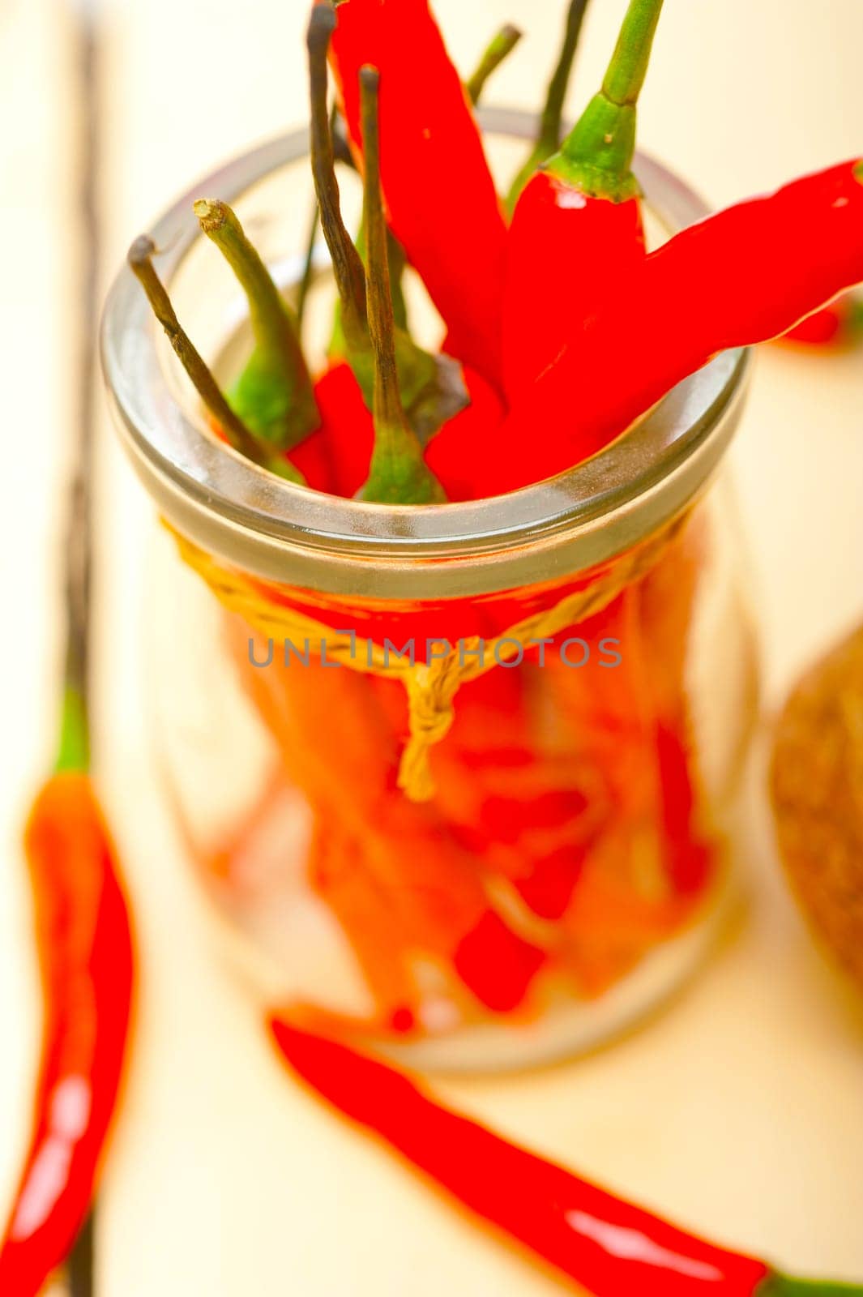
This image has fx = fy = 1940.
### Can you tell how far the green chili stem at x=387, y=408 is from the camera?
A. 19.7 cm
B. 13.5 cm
A

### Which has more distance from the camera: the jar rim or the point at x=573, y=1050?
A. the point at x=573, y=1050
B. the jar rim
A

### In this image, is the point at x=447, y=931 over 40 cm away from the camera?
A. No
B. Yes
A

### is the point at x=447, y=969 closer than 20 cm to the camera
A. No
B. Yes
A

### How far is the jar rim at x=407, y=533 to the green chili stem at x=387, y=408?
1.3 cm

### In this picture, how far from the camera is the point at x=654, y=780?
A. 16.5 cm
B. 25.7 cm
B

